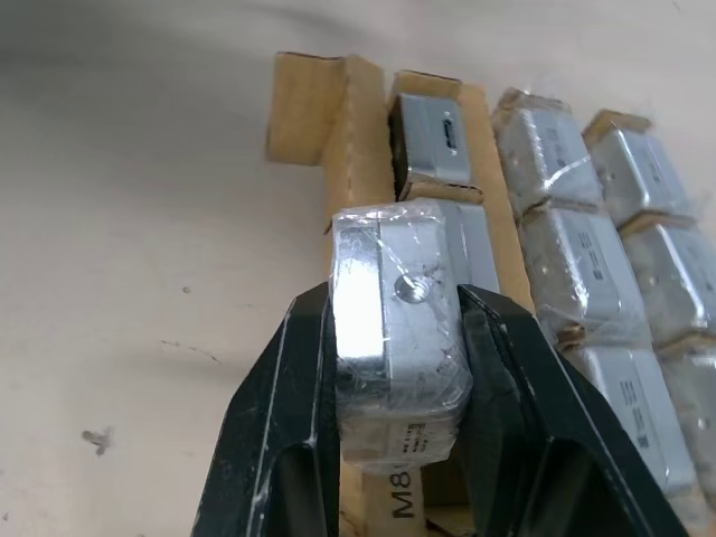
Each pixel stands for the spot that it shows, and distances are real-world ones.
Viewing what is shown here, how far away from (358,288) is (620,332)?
0.087 meters

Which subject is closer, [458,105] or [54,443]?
[54,443]

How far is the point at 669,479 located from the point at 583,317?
0.046 metres

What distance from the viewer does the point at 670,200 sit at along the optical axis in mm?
157

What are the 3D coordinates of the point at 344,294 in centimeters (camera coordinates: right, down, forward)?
(-0.2, 0.5, 8.1)

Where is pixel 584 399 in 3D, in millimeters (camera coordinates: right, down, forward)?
(32, 19, 62)

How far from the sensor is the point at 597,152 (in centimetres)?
17.8

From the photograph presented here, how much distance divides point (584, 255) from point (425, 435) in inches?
3.39

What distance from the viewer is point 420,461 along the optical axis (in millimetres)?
87

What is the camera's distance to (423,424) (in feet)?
0.241

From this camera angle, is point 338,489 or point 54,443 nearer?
point 338,489

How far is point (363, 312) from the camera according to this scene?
0.078 m

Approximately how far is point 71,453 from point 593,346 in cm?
14.4

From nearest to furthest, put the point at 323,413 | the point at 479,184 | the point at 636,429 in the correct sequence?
the point at 323,413 < the point at 636,429 < the point at 479,184

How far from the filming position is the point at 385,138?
15.3 cm

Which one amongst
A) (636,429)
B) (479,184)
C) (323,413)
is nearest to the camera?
(323,413)

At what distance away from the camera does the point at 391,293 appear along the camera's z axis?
0.080 meters

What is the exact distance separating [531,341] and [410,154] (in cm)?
8.5

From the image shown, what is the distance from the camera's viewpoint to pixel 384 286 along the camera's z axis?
0.081m

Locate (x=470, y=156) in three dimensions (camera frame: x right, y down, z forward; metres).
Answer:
(0.039, -0.037, 0.149)

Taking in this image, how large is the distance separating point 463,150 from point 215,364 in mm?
105

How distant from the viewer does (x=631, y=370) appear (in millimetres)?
121
